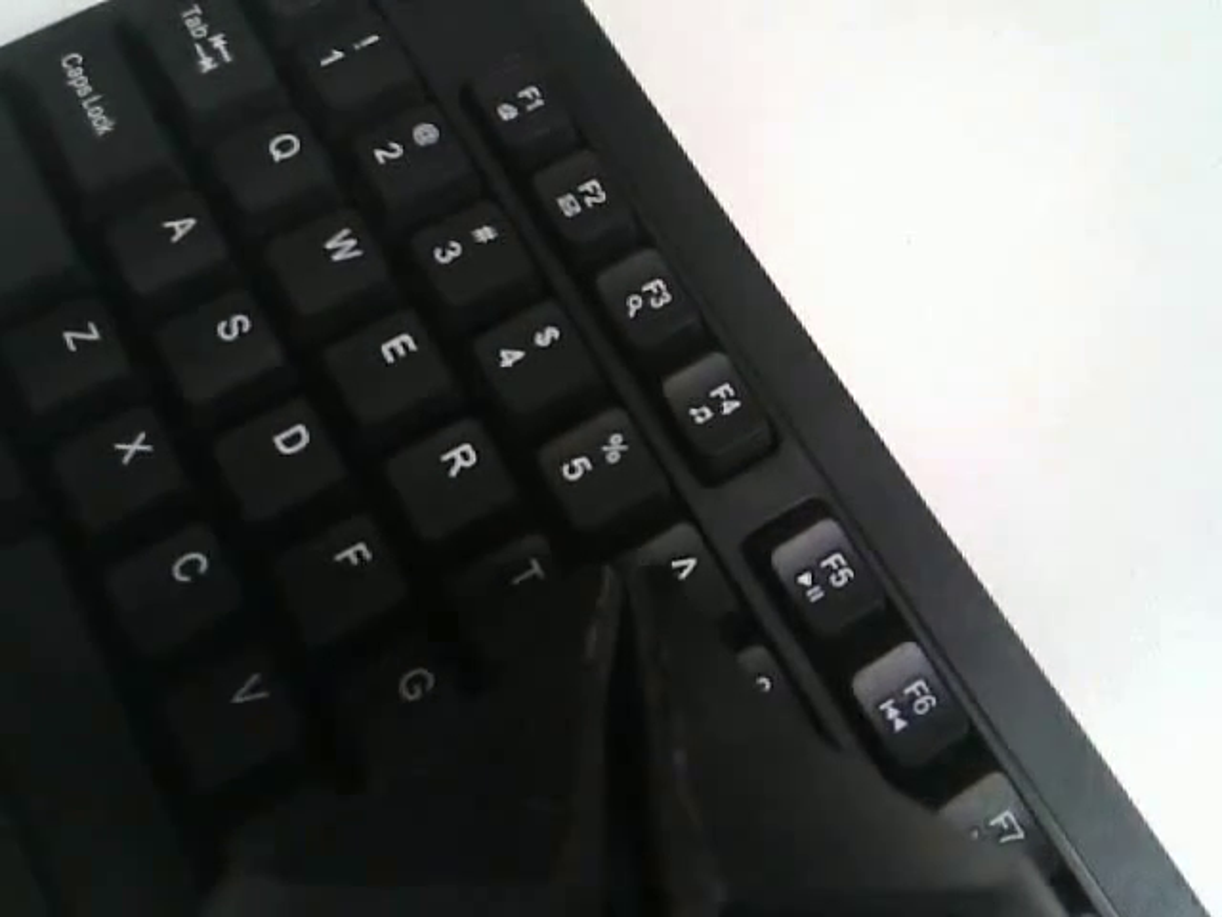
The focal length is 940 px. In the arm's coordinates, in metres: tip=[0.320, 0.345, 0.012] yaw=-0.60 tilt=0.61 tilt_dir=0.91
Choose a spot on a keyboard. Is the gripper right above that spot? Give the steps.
Keyboard: pixel (392, 333)
Spot straight below the gripper: (618, 683)
Offset right in the picture ≈ -0.033 m
Offset up in the picture ≈ 0.049 m
Picture right, in the arm's axes = (cos(yaw), sin(yaw)) = (cos(-0.60), sin(-0.60)) = (0.825, -0.565)
Picture up, in the arm's axes = (-sin(yaw), cos(yaw)) = (0.565, 0.825)
Move = offset right × picture right + offset up × picture up = -0.033 × (0.825, -0.565) + 0.049 × (0.565, 0.825) = (0.000, 0.059) m
New position = tip + move = (0.320, 0.345) + (0.000, 0.059) = (0.320, 0.404) m
Distance to move = √(0.000² + 0.059²) = 0.059 m
Lined up (within 0.02 m)? 0.059 ≥ 0.02, so no
